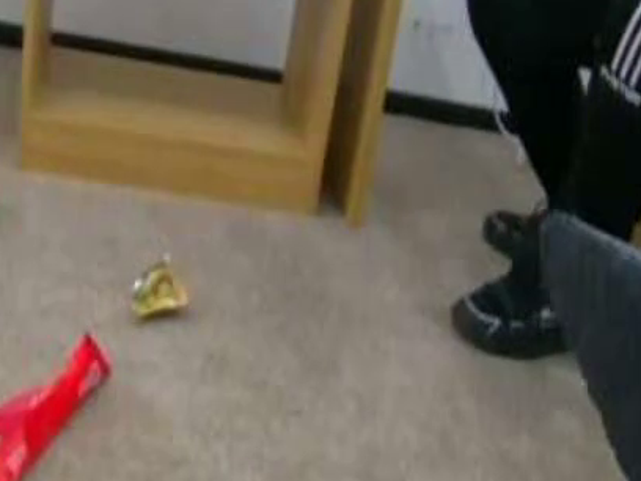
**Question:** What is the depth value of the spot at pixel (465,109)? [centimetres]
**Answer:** 220.6

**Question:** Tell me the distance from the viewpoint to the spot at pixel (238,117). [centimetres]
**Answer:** 156.0

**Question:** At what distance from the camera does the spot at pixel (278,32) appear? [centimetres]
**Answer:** 201.9

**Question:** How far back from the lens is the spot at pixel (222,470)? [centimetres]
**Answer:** 88.6

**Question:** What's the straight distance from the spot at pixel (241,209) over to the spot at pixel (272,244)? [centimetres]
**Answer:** 11.6

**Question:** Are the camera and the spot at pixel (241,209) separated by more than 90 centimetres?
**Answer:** yes

